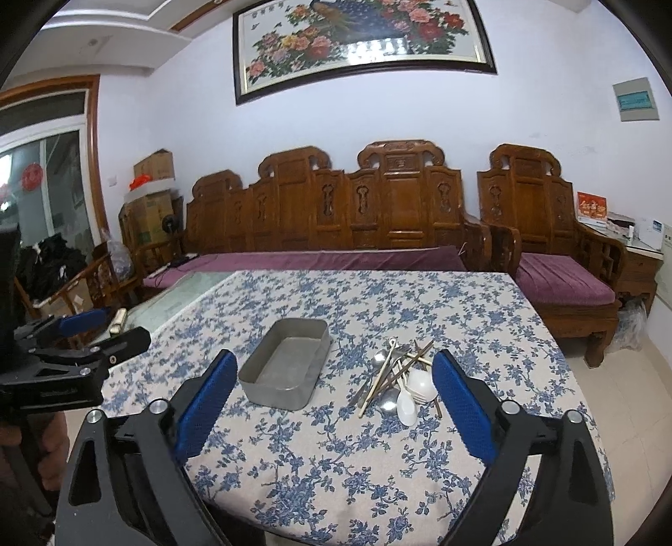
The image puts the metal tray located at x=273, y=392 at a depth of 38.1 centimeters.
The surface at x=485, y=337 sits 49.3 centimeters from the camera.
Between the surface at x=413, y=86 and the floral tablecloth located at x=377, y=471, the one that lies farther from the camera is the surface at x=413, y=86.
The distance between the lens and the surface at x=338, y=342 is 56.3 centimeters.
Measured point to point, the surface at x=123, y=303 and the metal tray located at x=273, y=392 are 189.8 centimeters apart.
